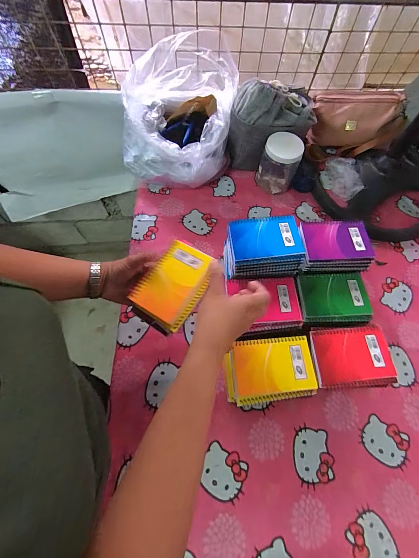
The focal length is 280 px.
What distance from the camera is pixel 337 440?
595 millimetres

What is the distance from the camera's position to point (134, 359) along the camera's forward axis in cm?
63.4

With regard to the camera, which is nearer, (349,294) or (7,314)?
(7,314)

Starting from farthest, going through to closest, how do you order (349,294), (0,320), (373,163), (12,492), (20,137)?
(20,137) > (373,163) > (349,294) > (0,320) > (12,492)

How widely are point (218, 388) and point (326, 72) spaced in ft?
2.827

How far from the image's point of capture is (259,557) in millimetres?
550

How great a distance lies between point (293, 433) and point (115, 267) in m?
0.458

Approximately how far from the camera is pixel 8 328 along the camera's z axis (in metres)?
0.261

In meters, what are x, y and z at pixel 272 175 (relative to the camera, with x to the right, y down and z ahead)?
(0.183, -0.312, 0.734)

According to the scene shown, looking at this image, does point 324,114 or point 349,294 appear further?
point 324,114

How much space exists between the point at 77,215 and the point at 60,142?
1.221 feet

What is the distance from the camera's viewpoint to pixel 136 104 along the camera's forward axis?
61.7cm

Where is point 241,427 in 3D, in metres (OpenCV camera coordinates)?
(0.065, 0.263, 0.606)

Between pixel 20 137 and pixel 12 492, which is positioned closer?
pixel 12 492

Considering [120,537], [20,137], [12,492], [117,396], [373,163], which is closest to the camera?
[12,492]

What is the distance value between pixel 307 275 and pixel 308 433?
29.9 centimetres

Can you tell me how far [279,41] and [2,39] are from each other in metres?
0.686

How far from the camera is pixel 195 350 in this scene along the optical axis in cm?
36.0

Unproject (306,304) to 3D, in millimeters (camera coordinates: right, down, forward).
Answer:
(187, 34, 538)

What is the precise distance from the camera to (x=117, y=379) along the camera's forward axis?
62.1 centimetres

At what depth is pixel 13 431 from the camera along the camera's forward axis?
223mm

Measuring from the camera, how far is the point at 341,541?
552 millimetres

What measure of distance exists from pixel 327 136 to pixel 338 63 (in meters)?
0.196
